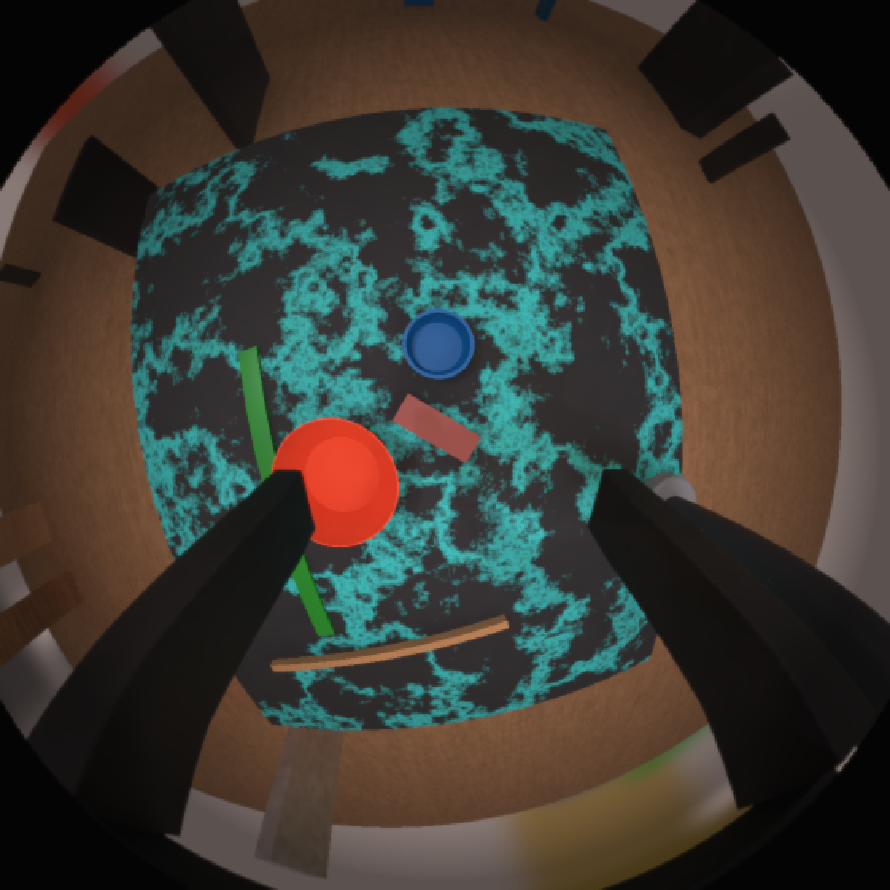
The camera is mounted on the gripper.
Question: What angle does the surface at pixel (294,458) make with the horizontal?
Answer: Approx. 61 deg

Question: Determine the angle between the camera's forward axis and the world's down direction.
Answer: Approx. 10 deg

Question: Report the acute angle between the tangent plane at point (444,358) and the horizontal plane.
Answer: Approx. 1 deg

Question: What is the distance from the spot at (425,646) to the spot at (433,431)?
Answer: Approx. 20.2cm

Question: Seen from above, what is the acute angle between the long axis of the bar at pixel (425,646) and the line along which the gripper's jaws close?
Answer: Approx. 16 deg

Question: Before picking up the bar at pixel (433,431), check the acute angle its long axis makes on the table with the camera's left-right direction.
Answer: Approx. 31 deg

